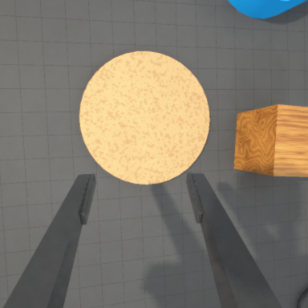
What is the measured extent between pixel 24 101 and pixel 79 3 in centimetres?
8.1

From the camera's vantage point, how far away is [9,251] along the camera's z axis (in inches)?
6.43

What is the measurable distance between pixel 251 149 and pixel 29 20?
18.3 cm

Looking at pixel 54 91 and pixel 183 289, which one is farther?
pixel 183 289

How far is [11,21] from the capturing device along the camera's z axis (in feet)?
0.52

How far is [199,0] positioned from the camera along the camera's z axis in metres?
0.19

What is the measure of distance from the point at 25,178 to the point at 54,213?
3.2cm

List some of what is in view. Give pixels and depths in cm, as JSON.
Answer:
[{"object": "block", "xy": [286, 141], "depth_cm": 15.6}, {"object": "coaster", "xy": [144, 117], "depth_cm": 17.7}]

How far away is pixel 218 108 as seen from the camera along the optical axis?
19.4 centimetres

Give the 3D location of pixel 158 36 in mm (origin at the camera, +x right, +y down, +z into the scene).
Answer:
(3, -90, 181)

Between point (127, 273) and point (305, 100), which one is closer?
point (127, 273)

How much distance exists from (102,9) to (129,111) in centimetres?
7.7

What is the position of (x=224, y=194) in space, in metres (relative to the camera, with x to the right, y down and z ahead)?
(0.058, 0.034, 0.198)

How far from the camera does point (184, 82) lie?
18.3 centimetres

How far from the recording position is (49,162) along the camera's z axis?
0.17 metres

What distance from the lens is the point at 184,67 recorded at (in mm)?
182

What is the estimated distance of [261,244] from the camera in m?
0.21
